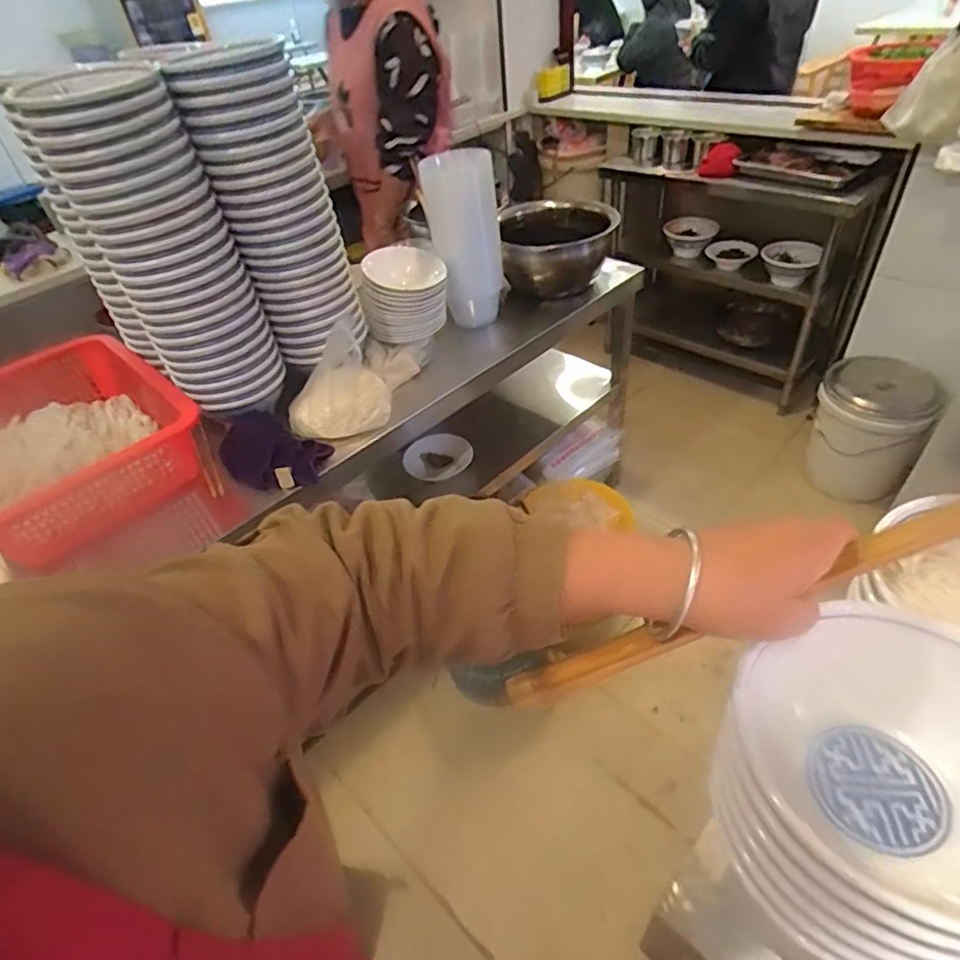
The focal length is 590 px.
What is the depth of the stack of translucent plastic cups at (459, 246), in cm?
134.9
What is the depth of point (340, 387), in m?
1.038
